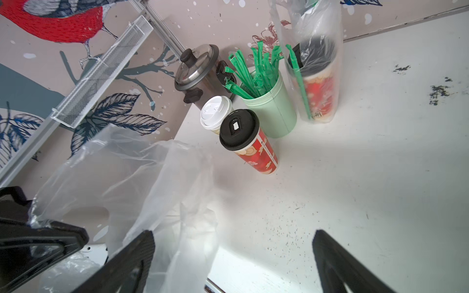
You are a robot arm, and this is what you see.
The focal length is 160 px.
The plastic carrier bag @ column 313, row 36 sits 289 mm from the gripper's fingertips.
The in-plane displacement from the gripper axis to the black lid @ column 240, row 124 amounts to 11 mm to the right and 23 mm down.
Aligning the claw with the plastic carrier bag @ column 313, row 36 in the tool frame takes 121 mm to the right and 115 mm up.
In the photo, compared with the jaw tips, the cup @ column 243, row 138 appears higher.
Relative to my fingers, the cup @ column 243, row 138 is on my right.
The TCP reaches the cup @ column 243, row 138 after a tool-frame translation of 17 mm to the right, 40 mm down and 217 mm forward.
